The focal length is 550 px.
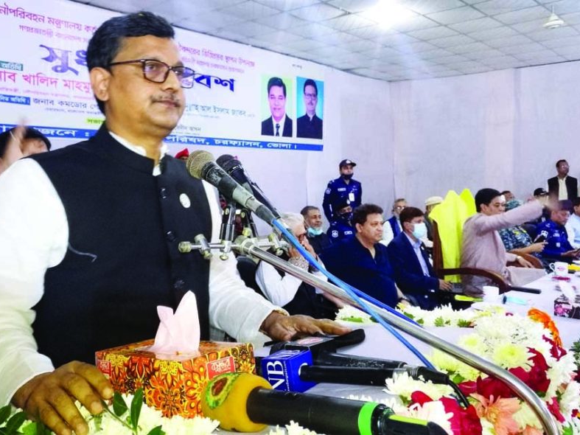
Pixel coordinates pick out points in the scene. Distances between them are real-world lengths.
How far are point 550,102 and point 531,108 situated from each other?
282mm

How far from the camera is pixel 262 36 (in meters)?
6.27

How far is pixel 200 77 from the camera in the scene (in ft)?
19.1

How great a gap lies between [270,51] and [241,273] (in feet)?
14.3

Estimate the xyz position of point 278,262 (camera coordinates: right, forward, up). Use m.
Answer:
(-0.02, 0.95, -0.08)

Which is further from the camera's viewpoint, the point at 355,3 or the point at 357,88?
the point at 357,88

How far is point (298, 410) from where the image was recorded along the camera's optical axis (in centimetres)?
71

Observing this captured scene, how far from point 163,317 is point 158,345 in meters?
0.05

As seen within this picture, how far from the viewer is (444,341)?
0.82 metres

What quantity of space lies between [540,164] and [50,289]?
876 centimetres

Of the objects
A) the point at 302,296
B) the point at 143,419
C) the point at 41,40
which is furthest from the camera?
the point at 41,40

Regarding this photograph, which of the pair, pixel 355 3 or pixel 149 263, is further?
pixel 355 3

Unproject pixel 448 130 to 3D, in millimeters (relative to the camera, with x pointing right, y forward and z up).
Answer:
(2693, 9517, 1486)

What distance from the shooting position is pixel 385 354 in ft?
4.61

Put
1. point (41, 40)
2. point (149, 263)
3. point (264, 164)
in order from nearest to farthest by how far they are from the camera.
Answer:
point (149, 263), point (41, 40), point (264, 164)

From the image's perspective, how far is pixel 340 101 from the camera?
8.30m

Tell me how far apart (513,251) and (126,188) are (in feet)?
15.4

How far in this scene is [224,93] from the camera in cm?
610

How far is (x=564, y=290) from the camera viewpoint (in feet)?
9.36

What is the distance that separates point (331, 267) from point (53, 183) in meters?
2.70

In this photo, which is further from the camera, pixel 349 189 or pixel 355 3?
pixel 349 189

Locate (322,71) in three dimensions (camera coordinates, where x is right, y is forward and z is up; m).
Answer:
(0.46, 7.86, 2.06)

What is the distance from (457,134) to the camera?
9442mm
